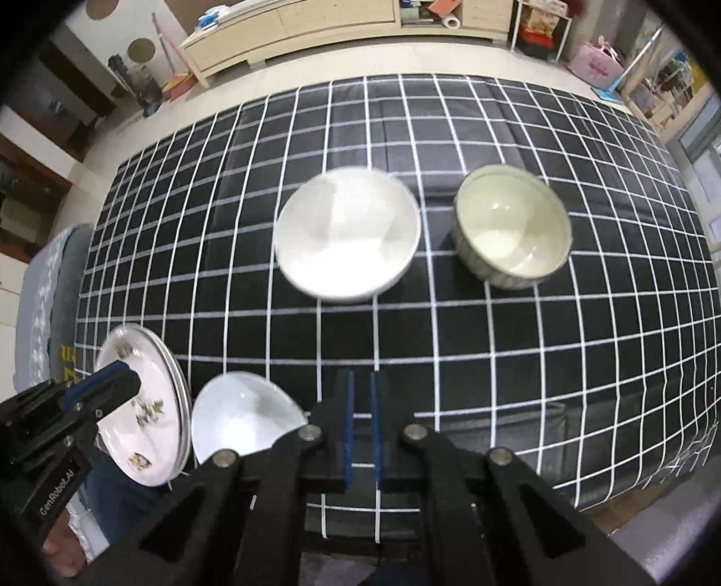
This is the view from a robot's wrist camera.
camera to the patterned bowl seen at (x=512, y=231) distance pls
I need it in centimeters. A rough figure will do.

25 cm

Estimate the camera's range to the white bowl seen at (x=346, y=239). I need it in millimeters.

267 mm

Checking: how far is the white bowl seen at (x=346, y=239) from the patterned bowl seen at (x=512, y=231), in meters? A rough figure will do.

0.17 m

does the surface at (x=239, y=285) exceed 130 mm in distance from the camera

yes

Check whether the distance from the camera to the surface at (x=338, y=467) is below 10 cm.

yes

